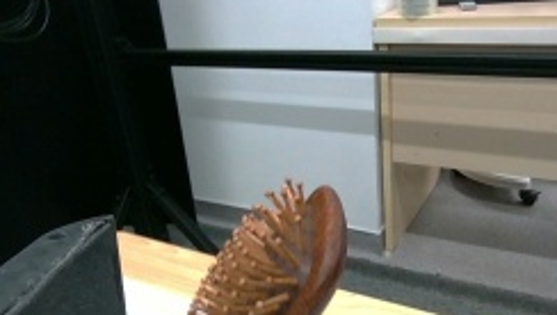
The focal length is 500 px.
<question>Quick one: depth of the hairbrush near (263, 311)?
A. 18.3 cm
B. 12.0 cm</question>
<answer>A. 18.3 cm</answer>
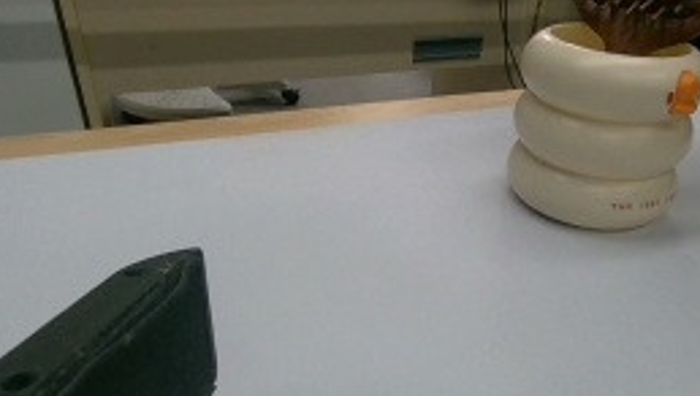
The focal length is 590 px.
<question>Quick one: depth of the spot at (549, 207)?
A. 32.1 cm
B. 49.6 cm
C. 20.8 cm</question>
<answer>A. 32.1 cm</answer>
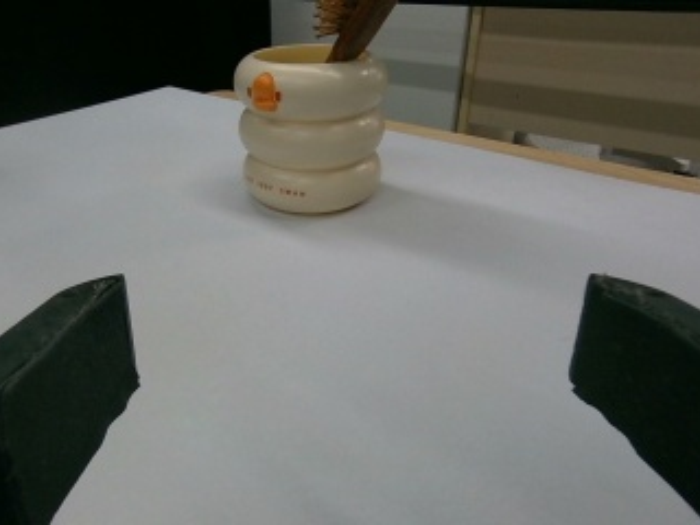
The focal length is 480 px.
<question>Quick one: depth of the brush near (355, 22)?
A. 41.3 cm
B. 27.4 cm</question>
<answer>B. 27.4 cm</answer>
